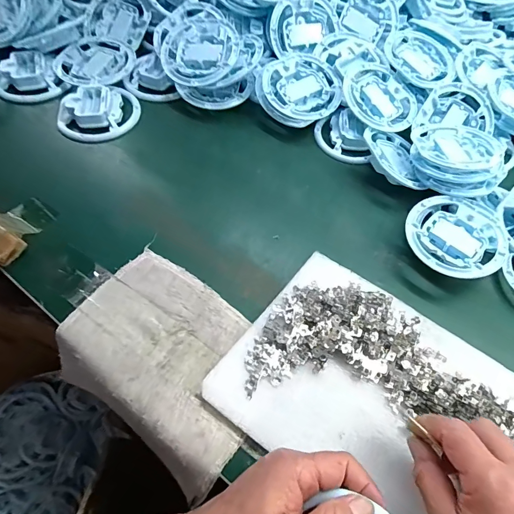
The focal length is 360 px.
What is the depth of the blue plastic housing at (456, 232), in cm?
39.2
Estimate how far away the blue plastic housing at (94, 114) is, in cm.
47.5
